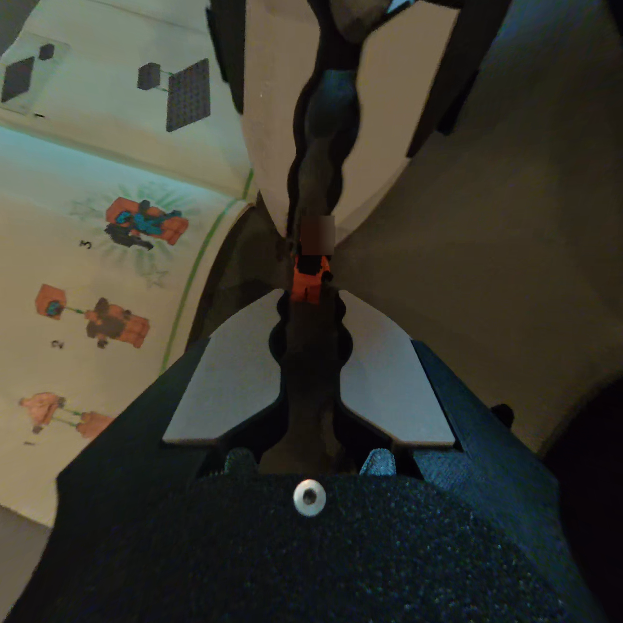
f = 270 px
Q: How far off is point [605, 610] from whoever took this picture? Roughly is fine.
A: 11 centimetres from the camera.
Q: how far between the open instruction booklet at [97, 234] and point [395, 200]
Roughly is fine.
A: Roughly 16 centimetres.
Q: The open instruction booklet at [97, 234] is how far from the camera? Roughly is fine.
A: The open instruction booklet at [97, 234] sits about 13 centimetres away.
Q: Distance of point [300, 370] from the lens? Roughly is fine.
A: The camera is 14 centimetres from point [300, 370].
